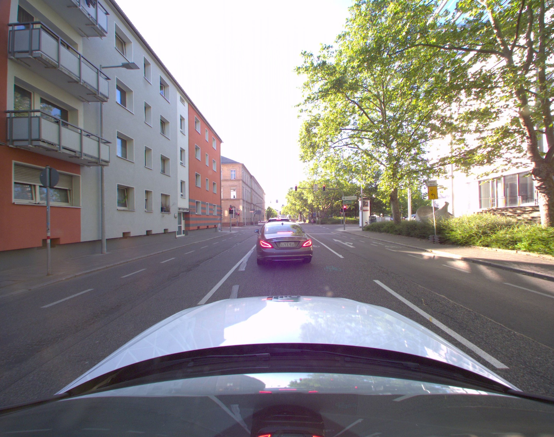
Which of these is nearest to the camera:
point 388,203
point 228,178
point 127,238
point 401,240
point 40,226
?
point 40,226

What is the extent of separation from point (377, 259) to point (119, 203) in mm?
13134

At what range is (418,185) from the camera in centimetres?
1839

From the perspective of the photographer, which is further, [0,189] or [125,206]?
[125,206]

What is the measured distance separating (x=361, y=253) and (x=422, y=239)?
6.87 meters

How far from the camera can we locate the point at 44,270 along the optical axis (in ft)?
21.6

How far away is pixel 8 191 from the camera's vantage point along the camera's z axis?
6.43 m

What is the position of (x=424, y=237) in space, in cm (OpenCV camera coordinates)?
(916, 127, 1324)

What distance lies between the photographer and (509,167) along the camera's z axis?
8180 mm

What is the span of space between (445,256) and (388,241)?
16.9ft

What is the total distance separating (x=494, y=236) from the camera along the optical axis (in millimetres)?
8634

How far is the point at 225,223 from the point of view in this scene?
148 feet

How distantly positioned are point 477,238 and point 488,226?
978 mm

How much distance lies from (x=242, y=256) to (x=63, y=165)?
7753 mm

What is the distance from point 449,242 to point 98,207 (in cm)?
1743

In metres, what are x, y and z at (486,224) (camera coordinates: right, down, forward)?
(9.48, 0.34, 9.57)

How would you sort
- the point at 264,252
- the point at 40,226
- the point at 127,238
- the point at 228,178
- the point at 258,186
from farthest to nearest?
the point at 258,186, the point at 228,178, the point at 127,238, the point at 40,226, the point at 264,252

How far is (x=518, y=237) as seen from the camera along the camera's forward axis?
7.85m

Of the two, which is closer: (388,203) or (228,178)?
(388,203)

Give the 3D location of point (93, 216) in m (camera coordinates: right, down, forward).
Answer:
(-8.39, -0.03, 9.28)

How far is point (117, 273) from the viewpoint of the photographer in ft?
21.2

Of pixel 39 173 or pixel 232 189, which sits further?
pixel 232 189

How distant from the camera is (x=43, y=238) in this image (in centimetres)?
736
